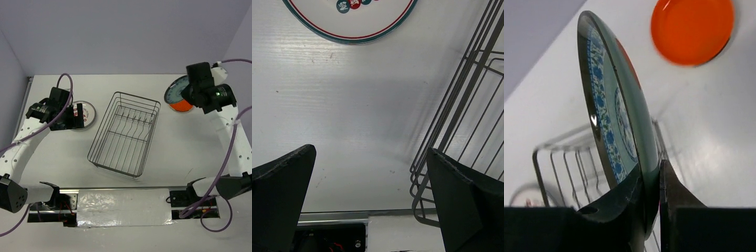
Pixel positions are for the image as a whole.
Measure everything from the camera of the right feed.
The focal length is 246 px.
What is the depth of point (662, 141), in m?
0.478
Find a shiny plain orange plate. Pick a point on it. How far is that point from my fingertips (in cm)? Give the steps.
Where the fingertips would meet: at (654, 165), depth ≈ 14.9 cm
Shiny plain orange plate: at (692, 24), depth ≈ 44.5 cm
Ahead = object depth - fingertip depth = 44.5 - 14.9 = 29.6 cm
Right of the fingertips ≈ 5.8 cm
Down from the fingertips ≈ -21.8 cm
Distance = √(ahead² + right² + down²) = √(29.6² + 5.8² + (-21.8)²) = 37.2 cm
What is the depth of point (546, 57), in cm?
58.3
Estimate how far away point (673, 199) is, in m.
0.086
